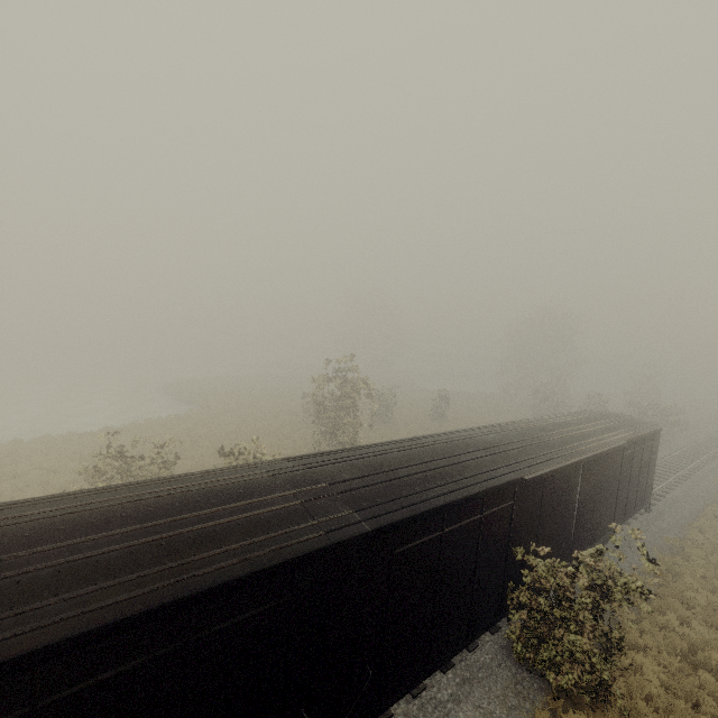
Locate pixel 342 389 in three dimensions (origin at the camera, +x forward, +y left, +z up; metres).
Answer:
(21.39, 0.97, -1.84)

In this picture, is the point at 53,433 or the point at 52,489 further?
the point at 53,433

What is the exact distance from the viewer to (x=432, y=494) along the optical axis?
709 cm

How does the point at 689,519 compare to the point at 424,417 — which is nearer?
the point at 689,519

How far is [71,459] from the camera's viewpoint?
19.6 m

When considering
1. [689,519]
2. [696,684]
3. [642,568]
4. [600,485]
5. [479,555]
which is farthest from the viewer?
[689,519]

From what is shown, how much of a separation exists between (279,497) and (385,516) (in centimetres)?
182

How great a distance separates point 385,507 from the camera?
20.9 ft

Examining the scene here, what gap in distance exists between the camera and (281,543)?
5055mm

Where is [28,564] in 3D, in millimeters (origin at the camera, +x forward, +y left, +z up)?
(4012, 3692, -2300)

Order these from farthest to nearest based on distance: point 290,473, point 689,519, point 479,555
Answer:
point 689,519 → point 479,555 → point 290,473

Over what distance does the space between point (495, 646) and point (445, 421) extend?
92.6 feet

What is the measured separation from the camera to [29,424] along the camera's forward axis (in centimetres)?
2709

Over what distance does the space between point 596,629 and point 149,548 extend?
9555mm

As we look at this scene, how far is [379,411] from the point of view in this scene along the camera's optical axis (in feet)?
106

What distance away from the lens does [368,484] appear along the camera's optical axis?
6.93m

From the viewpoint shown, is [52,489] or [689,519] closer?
[52,489]

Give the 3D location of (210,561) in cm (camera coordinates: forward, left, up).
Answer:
(453, 187, -255)
